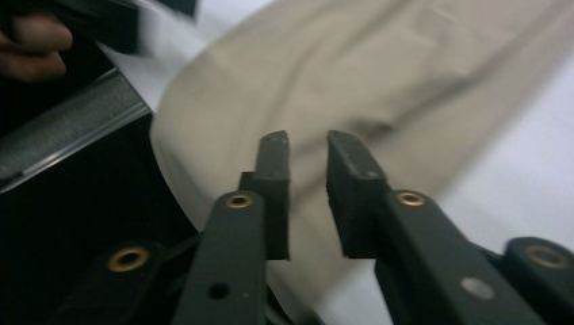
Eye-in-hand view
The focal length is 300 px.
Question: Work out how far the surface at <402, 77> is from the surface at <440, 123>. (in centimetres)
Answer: 3.6

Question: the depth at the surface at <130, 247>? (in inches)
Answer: 2.4

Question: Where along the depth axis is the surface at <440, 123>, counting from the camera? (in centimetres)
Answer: 15.9

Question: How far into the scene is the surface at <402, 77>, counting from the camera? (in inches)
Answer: 6.9

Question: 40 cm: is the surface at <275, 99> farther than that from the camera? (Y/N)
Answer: N

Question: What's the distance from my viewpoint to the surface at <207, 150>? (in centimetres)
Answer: 16.2

